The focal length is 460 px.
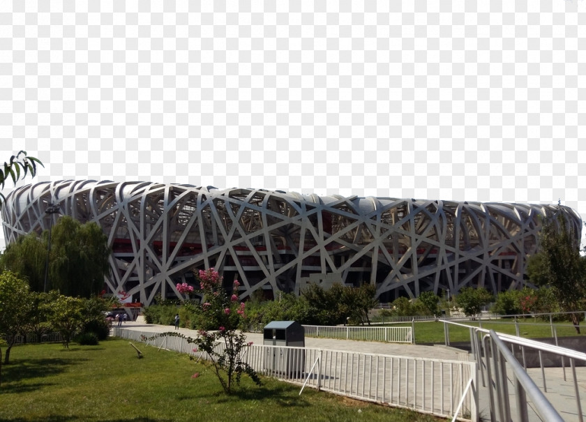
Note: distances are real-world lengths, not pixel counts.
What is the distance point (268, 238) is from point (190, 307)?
147 ft

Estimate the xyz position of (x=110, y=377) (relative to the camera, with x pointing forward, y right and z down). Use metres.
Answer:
(13.04, -5.20, 4.76)

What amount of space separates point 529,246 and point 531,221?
418cm

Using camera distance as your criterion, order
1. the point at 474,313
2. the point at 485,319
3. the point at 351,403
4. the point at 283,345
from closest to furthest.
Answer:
the point at 351,403 < the point at 283,345 < the point at 485,319 < the point at 474,313

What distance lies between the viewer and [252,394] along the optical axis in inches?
383

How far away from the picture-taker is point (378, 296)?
59062mm

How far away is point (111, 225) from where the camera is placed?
199 feet

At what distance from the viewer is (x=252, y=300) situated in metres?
43.9

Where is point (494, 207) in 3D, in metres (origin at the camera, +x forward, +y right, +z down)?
(63.94, 28.25, -0.49)

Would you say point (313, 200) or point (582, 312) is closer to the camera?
point (582, 312)

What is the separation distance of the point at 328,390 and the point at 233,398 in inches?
78.9

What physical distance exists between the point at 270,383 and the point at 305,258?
52343mm

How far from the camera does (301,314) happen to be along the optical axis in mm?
29031

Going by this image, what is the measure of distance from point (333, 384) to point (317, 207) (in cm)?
4819

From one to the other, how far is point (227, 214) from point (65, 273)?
86.7ft

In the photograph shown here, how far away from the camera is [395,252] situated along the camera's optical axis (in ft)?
200

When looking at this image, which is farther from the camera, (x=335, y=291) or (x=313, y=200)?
(x=313, y=200)

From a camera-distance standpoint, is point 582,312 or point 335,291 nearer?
point 582,312

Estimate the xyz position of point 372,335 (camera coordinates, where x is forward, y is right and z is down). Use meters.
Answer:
(22.11, 3.83, 6.01)

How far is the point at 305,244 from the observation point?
204ft

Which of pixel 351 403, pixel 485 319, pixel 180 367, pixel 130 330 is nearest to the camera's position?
pixel 351 403

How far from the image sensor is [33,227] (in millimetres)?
57406

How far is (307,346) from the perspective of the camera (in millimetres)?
19328
